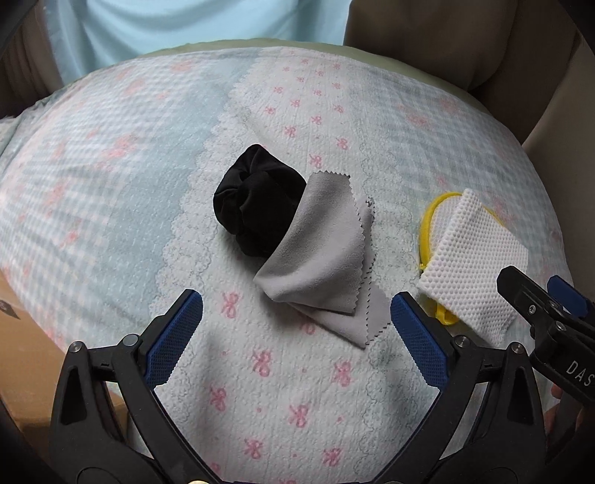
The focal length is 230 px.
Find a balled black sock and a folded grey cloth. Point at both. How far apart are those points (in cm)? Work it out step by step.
Balled black sock: at (251, 201), depth ≈ 12.0 cm
Folded grey cloth: at (327, 261), depth ≈ 12.2 cm
Offset in the image plane ≈ 5.1 cm
Depth offset = 12.2 - 12.0 = 0.2 cm
Total distance = √(offset in the image plane² + depth offset²) = √(5.1² + 0.2²) = 5.1 cm
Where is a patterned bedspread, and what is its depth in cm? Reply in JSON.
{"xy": [112, 168], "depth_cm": 17.2}
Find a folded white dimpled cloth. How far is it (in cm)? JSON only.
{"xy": [476, 261], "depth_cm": 13.1}
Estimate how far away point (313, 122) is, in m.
0.211
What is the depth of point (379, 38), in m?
0.367
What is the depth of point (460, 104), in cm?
28.6
